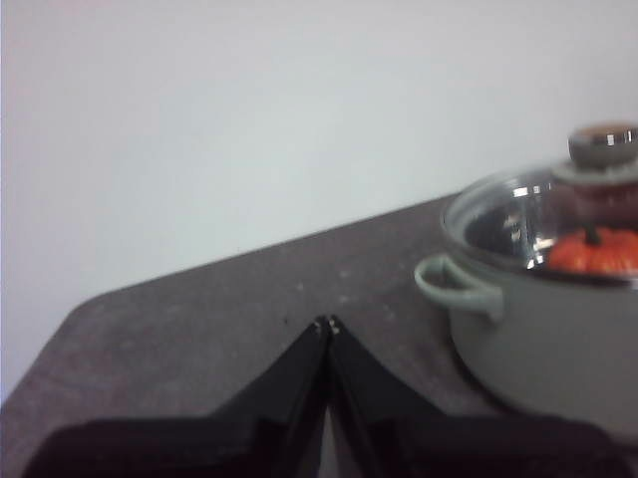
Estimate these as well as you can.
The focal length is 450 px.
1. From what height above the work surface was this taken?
Approximately 29 cm
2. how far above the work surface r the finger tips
Approximately 22 cm
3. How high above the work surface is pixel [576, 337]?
Approximately 11 cm
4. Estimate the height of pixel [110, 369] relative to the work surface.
Approximately 0 cm
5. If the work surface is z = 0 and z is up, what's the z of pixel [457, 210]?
Approximately 14 cm
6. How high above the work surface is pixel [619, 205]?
Approximately 15 cm
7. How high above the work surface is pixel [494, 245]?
Approximately 10 cm
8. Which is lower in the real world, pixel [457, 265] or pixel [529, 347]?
Pixel [529, 347]
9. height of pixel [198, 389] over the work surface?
Approximately 0 cm
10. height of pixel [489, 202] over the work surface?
Approximately 13 cm
